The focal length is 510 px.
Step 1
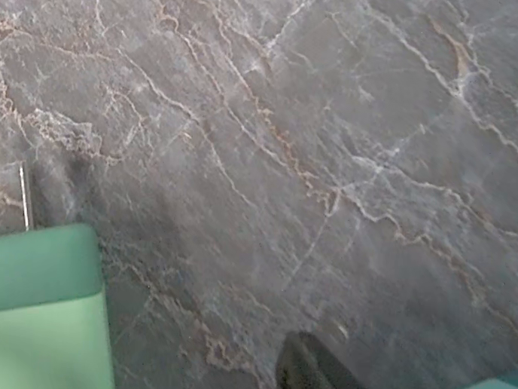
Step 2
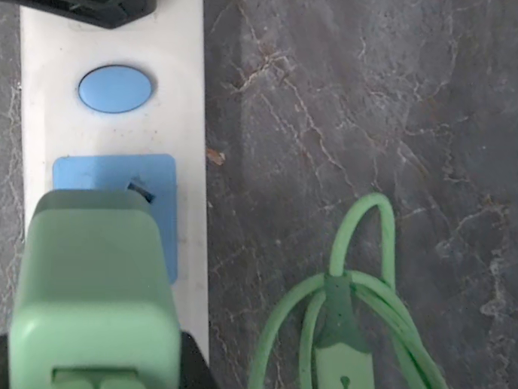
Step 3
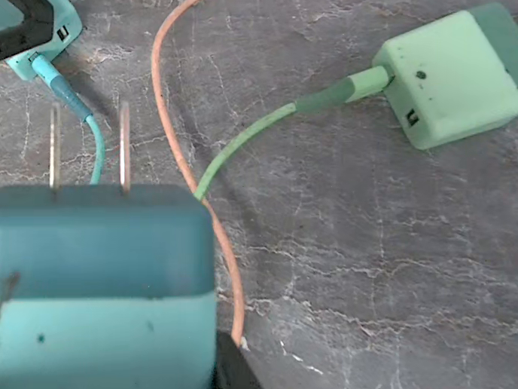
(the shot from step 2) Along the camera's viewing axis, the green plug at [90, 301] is 7.9 cm out.
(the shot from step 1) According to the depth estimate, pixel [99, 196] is 13.0 cm from the camera.
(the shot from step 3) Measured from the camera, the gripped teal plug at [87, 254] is 8.0 cm away.
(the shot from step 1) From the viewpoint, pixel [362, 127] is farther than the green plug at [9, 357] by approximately 5.0 cm.
